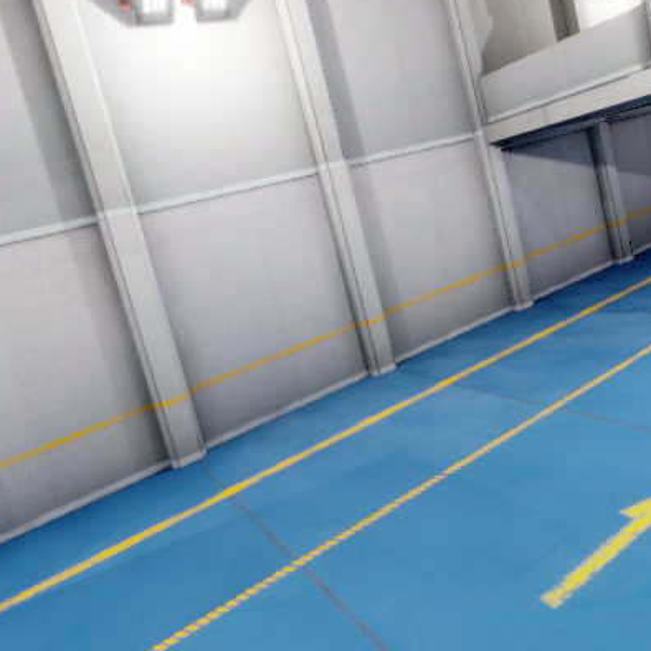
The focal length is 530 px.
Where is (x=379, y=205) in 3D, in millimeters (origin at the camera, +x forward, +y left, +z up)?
(10328, -1051, 2410)

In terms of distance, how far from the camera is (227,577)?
18.5 ft

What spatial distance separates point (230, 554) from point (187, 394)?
3081 millimetres

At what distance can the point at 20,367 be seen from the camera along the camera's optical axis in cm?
745

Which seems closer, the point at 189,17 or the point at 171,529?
the point at 171,529

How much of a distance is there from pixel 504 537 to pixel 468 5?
417 inches

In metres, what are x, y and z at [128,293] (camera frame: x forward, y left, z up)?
(7.87, 3.00, 0.51)

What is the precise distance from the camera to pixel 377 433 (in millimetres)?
7965

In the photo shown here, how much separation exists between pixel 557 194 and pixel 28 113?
1151 cm

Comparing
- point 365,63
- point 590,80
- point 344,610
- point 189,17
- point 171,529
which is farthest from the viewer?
point 365,63

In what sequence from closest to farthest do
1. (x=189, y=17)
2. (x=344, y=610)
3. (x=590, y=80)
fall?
(x=344, y=610) < (x=189, y=17) < (x=590, y=80)

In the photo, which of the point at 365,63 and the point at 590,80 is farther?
the point at 365,63

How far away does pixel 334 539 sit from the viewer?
229 inches

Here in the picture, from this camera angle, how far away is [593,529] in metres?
5.06

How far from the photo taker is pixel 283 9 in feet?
28.9

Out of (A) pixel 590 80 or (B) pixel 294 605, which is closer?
(B) pixel 294 605

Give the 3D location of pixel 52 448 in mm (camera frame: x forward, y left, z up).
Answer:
(7752, 3983, -1750)

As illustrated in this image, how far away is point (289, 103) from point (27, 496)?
7.55 meters

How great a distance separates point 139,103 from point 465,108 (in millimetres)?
7006

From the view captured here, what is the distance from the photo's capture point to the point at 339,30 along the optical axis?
960 centimetres

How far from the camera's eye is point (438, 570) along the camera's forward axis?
198 inches

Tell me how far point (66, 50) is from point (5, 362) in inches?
180

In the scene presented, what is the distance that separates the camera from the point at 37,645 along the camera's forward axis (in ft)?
17.6
